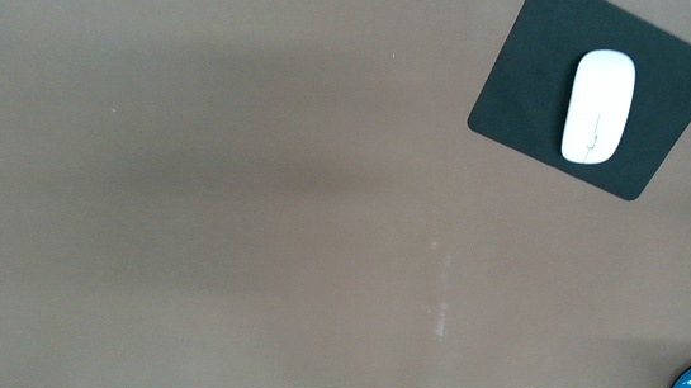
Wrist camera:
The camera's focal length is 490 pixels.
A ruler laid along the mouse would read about 11.3cm.
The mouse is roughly 5.9cm across.
